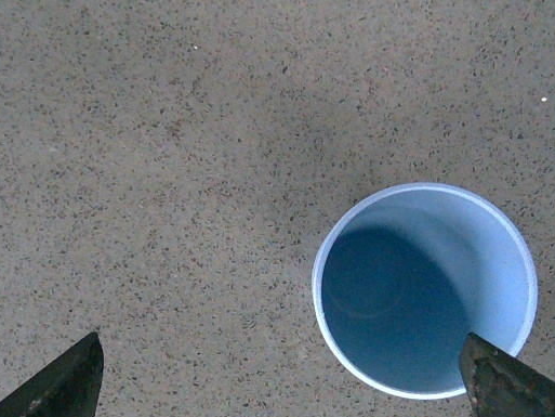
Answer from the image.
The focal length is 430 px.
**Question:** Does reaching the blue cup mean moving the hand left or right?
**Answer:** right

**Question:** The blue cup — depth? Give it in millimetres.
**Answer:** 243

